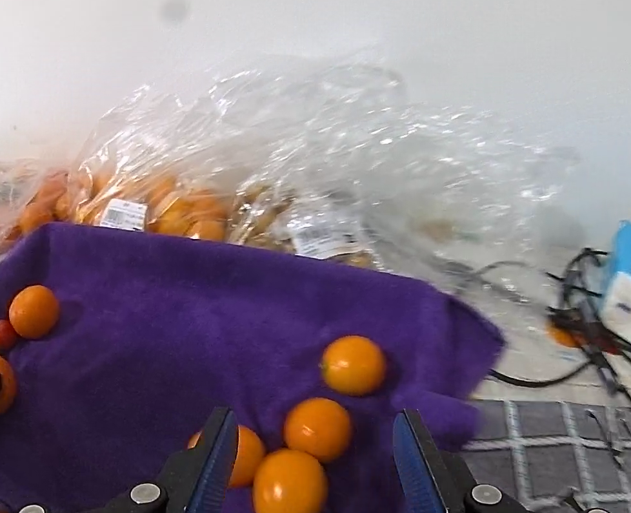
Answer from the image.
In this image, the depth of point (294, 35) is roughly thirty-three centimetres.
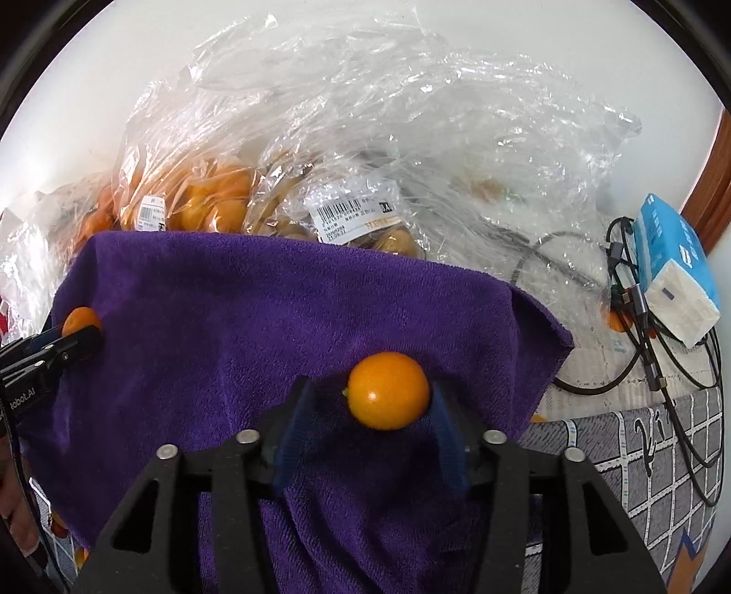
In this image, the depth of point (282, 544) is roughly nine centimetres.
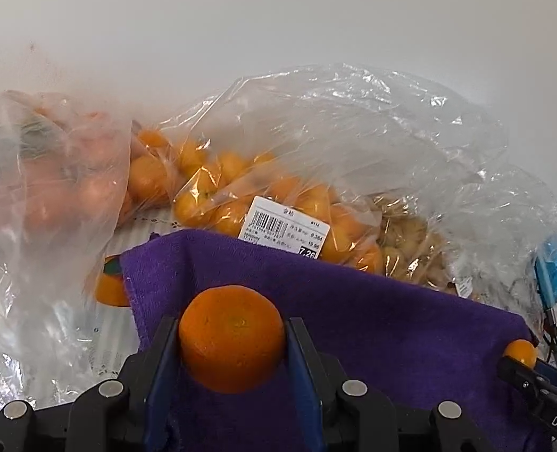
In this image, the depth of point (199, 441) is roughly thirteen centimetres.
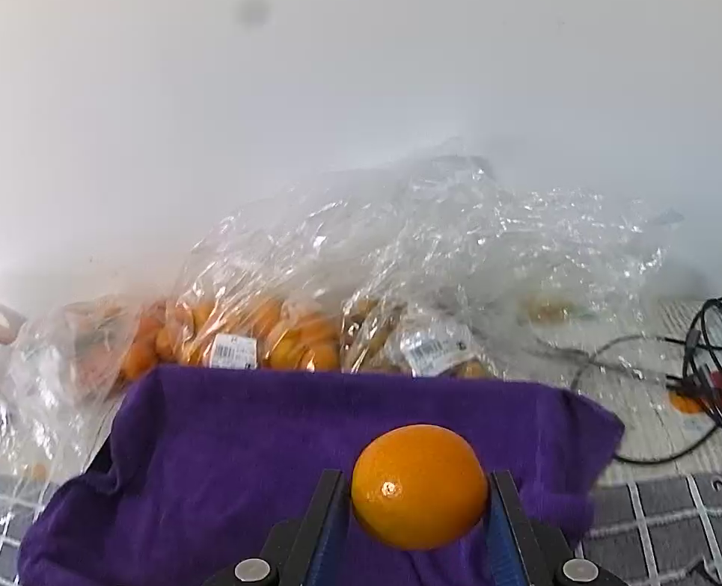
In this image, the depth of point (304, 420) is roughly thirty-four centimetres.
